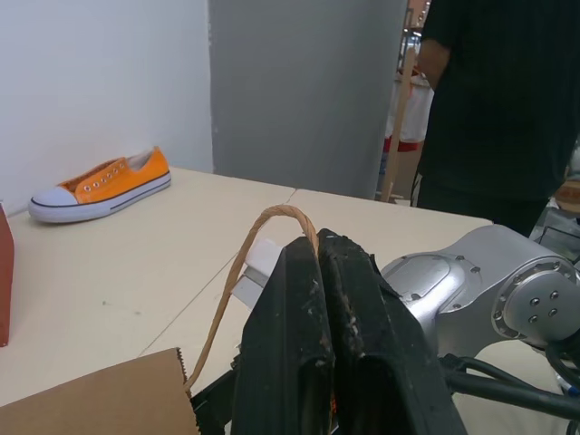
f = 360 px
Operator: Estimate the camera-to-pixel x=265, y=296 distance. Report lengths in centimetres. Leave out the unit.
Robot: 7.0
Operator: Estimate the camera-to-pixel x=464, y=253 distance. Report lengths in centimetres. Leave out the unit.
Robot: 21.2
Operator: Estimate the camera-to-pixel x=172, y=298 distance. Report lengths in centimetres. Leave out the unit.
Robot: 41.0
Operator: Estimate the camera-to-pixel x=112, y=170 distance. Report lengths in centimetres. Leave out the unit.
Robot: 60.3
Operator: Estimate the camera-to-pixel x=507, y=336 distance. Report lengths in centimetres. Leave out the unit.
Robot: 19.6
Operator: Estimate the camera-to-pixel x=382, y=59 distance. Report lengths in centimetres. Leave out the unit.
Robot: 94.9
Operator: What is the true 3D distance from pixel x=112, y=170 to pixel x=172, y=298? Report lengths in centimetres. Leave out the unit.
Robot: 30.8
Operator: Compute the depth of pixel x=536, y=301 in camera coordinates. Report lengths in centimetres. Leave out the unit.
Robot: 19.1
